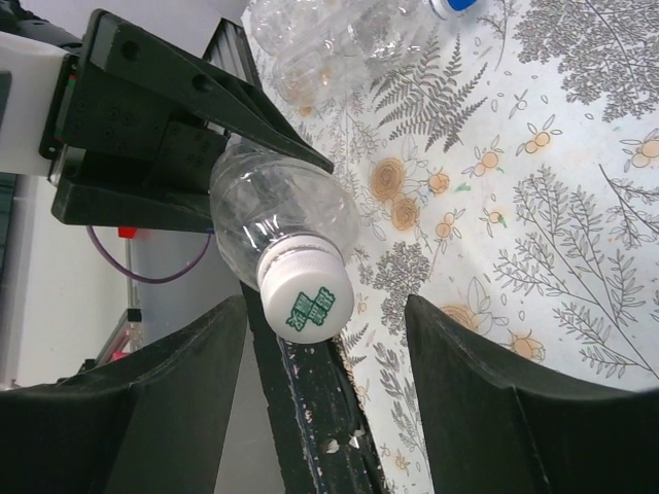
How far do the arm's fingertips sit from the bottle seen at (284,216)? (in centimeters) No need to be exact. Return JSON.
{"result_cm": 4}
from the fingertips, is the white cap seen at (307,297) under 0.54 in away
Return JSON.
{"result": false}
